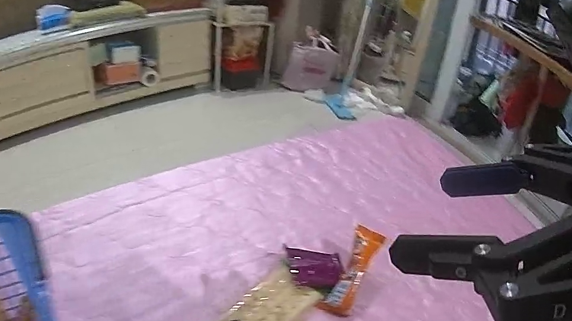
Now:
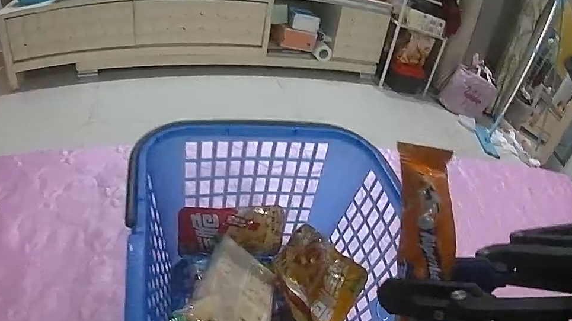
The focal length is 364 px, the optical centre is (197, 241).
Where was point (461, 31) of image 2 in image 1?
[287, 9]
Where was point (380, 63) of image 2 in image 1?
[212, 68]
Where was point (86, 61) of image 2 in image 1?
out of view
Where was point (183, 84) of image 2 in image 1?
[24, 152]
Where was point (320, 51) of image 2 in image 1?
[147, 77]
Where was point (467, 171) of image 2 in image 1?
[250, 164]
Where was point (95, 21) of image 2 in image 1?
out of view
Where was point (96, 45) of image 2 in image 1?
out of view
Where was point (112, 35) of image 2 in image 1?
out of view
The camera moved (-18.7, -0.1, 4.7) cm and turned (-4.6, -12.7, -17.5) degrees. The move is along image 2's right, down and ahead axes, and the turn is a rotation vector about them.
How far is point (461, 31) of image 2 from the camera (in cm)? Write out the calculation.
In image 1: (287, 9)
Lens distortion: too large to triangulate
Depth by eye ≈ 115.2 cm
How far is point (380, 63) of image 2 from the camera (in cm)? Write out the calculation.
In image 1: (212, 68)
Lens distortion: too large to triangulate
Depth by eye ≈ 139.9 cm
